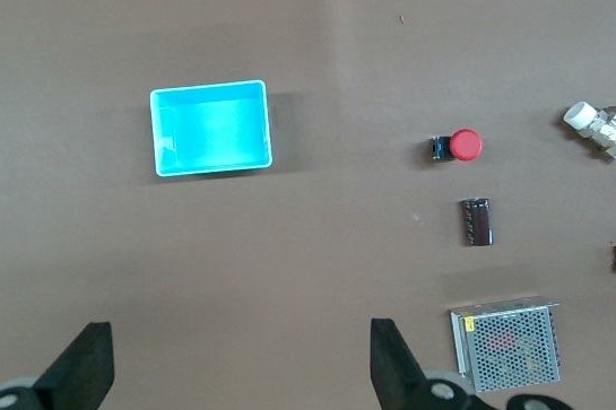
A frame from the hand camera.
Input: Depth estimate for the red button @ (x=465, y=144), please. [m]
Output: 0.526 metres.
Input: Would a 0.07 metres slot accommodate the red button @ (x=465, y=144) widthwise?
Output: Yes.
